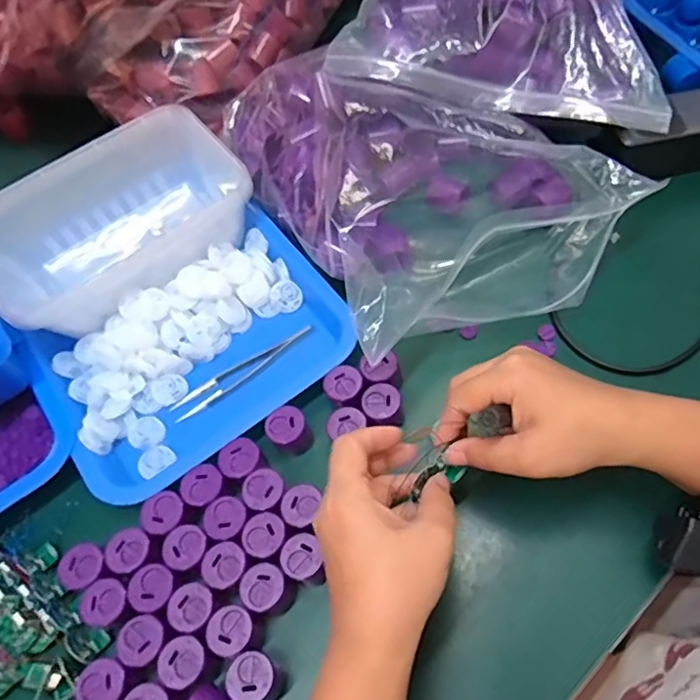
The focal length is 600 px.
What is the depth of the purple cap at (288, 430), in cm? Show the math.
Edges: (274, 411), (305, 451)
True span ≈ 3.7 cm
Apparent span = √((305 - 274)² + (451 - 411)²) = 51 px
Depth = focal length · true span / apparent span = 600 · 3.7 / 51 = 43.5 cm
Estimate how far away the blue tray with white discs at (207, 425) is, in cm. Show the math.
Edges: (70, 456), (347, 305)
True span ≈ 25.0 cm
Apparent span = √((347 - 70)² + (456 - 305)²) = 315 px
Depth = focal length · true span / apparent span = 600 · 25.0 / 315 = 47.6 cm
